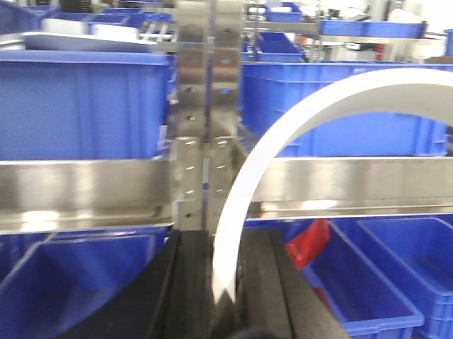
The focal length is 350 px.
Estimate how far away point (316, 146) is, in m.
0.61
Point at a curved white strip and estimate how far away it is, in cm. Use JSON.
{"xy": [413, 91], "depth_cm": 12.9}
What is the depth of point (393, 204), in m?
0.57
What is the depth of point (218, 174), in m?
0.68
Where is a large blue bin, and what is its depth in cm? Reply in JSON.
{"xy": [73, 105], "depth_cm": 48.1}
